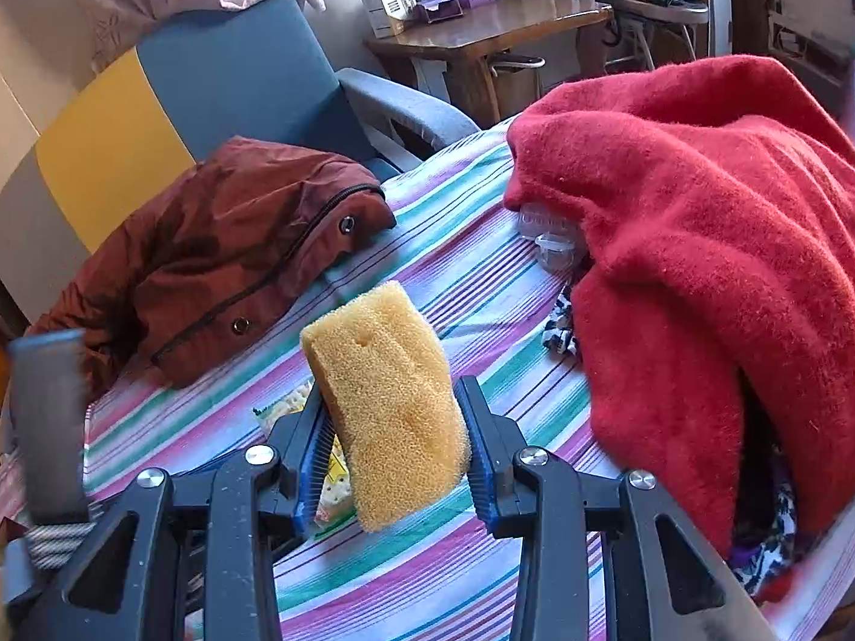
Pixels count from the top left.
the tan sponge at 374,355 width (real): 0.028 m
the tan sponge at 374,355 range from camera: 0.089 m
